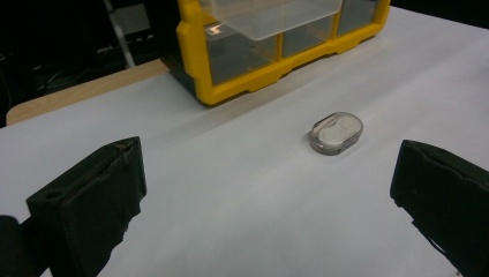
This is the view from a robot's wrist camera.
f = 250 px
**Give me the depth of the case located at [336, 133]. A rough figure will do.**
About 27 cm

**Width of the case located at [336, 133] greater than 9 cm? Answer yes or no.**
No

